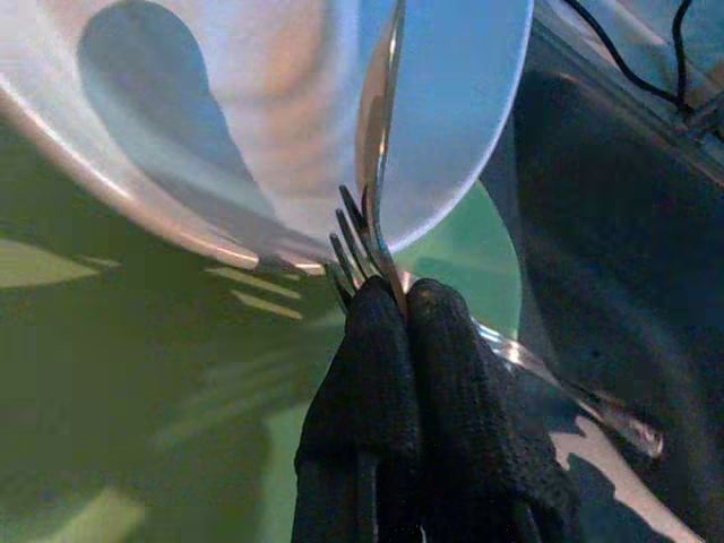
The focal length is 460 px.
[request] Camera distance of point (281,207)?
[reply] 12.8 cm
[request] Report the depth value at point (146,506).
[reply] 9.6 cm
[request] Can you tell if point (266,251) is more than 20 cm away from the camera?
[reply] no
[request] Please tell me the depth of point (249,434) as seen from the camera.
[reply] 11.1 cm
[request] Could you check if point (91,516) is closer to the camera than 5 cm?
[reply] no
